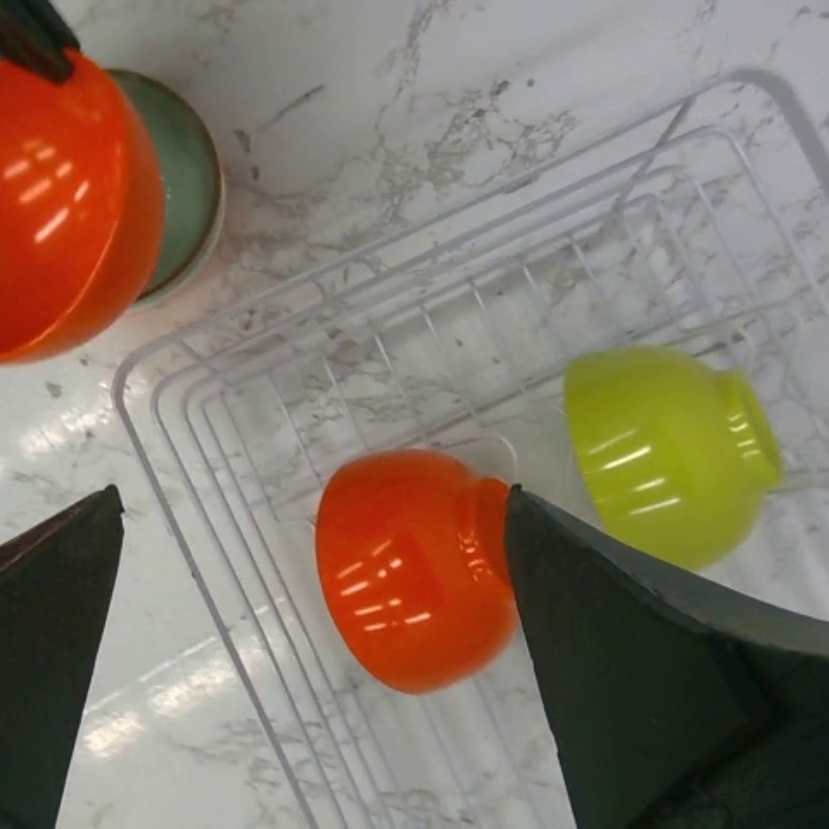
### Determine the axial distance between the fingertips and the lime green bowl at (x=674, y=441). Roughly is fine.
Roughly 87 mm.

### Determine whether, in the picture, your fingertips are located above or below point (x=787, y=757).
Above.

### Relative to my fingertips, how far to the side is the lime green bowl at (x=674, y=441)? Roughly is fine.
Right 146 mm.

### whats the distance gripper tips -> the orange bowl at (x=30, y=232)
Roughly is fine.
Roughly 182 mm.

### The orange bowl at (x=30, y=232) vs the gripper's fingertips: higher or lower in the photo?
Higher.

